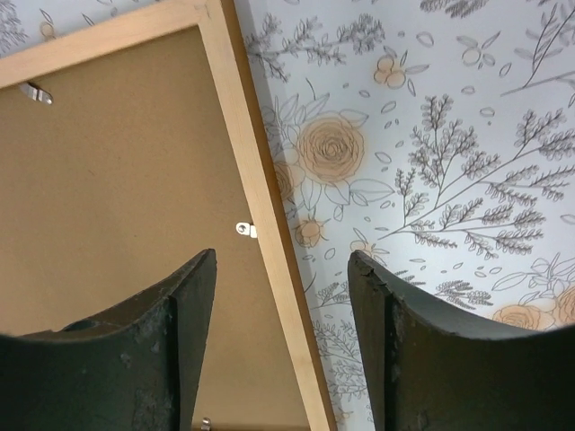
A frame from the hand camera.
Operator: How much farther from the camera is point (242,383) than point (314,94) (centimetres)?
Robot: 9.7
Operator: Point (518,60): more than 25cm from the lens or not? (yes/no)
Robot: no
Operator: How far is point (150,78) from where the picture was taken (centimetres)?
Robot: 21.4
